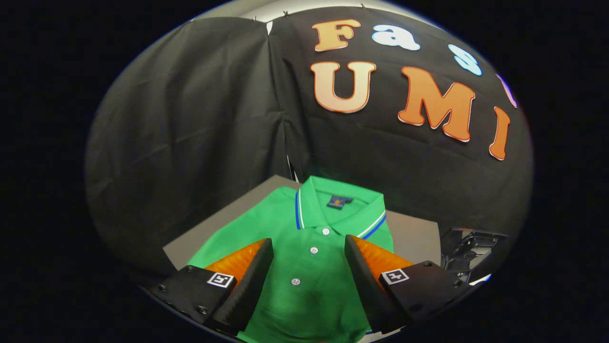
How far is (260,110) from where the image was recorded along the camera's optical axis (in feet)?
2.592

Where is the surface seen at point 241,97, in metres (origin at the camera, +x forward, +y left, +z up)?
(0.659, 0.358, 0.463)

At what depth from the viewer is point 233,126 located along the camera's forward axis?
0.693m

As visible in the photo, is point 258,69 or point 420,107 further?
point 258,69

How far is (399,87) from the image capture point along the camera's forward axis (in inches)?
20.91

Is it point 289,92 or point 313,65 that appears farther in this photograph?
point 289,92

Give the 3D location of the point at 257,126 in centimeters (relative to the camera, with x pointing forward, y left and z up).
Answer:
(81.0, 29.8, 31.4)

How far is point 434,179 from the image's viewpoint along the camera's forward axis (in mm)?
648

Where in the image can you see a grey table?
(414,236)

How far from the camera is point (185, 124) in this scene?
18.49 inches

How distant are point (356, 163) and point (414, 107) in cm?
50.4

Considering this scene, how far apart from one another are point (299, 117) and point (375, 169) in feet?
1.934

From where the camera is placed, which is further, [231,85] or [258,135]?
[258,135]

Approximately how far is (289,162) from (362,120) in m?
0.603

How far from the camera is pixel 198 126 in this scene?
1.742 ft

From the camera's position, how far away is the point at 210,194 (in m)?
0.694

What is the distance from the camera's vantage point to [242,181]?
85.2cm

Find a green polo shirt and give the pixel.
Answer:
(314, 238)

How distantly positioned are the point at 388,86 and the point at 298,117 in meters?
0.586
